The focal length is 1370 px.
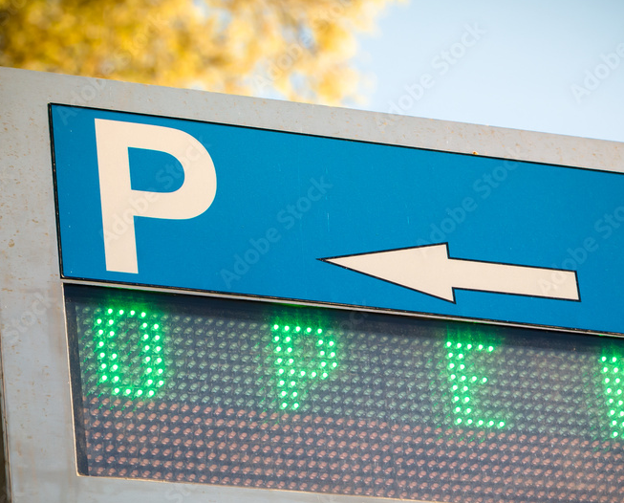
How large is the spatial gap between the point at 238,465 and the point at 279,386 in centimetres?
20

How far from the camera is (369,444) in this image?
2698mm

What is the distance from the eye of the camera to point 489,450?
2.77 metres

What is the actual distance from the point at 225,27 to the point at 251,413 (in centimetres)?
522

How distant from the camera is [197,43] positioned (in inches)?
296

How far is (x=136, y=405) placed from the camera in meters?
2.59

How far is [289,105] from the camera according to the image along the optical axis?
3.02m

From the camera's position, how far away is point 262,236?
282cm

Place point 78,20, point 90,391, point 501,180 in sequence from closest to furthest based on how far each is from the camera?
point 90,391
point 501,180
point 78,20

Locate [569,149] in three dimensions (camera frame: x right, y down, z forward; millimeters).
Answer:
(606, -240, 3213)

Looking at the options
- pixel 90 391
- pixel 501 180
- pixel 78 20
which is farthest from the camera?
pixel 78 20

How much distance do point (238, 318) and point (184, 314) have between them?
110 millimetres

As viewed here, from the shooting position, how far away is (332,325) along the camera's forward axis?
2811 mm

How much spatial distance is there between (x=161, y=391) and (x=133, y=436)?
110 mm

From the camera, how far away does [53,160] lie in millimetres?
2765

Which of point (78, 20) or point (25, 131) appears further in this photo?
point (78, 20)

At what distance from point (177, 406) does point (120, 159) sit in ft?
1.77

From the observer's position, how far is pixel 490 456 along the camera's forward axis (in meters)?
2.77

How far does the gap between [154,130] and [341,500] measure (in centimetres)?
87

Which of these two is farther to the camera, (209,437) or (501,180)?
(501,180)

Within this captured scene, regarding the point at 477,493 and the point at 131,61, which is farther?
the point at 131,61

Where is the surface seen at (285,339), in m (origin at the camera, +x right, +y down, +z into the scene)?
(-0.05, 0.18, 2.77)

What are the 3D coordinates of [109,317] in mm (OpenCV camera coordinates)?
(-392, 127, 2663)
